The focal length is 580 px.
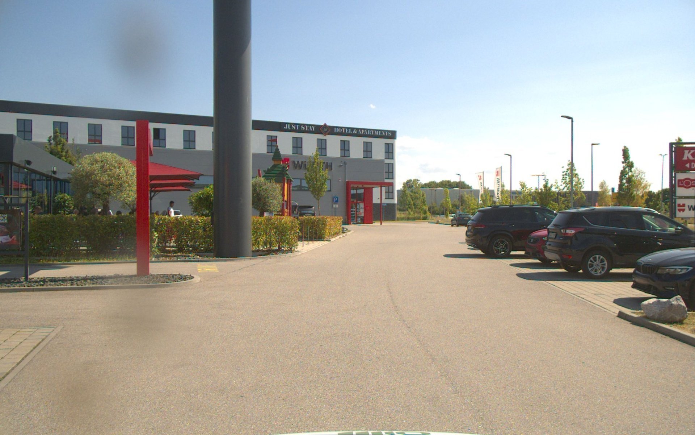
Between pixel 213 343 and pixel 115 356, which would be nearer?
pixel 115 356

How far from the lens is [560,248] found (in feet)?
48.4

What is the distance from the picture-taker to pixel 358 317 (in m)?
8.78

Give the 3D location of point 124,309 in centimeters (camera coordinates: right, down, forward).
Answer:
(-357, 141, 911)

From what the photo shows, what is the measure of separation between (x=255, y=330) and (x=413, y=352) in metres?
2.26

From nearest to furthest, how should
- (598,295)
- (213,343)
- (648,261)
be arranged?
1. (213,343)
2. (648,261)
3. (598,295)

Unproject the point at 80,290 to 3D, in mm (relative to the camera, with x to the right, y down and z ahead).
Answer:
(-5189, 1390, 11135)

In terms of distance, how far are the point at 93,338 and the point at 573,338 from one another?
234 inches

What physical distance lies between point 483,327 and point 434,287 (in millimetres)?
4327

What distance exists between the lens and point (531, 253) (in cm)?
1783

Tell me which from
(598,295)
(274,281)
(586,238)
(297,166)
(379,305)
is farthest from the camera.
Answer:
(297,166)

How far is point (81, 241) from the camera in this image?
56.8ft

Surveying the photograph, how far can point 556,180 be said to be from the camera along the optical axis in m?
45.6

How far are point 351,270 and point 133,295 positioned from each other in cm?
605

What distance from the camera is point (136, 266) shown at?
1548 centimetres

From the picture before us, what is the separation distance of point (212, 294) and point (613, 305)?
7135 millimetres

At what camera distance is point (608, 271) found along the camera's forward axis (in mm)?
14369

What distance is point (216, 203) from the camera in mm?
18536

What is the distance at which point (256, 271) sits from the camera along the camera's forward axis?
47.4ft

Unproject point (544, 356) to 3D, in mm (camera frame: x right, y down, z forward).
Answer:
(2113, 1498, 6437)

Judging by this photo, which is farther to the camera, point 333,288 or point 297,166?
point 297,166

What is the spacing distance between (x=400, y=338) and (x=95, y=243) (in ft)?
43.4

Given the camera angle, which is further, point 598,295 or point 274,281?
point 274,281
